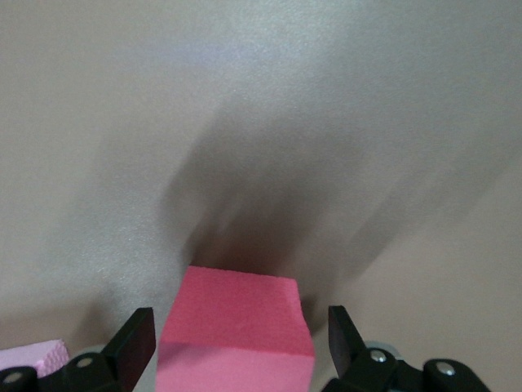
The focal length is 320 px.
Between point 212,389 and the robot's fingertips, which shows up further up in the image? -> the robot's fingertips
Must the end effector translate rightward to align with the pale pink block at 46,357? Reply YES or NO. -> NO
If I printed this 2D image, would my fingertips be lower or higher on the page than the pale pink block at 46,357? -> higher
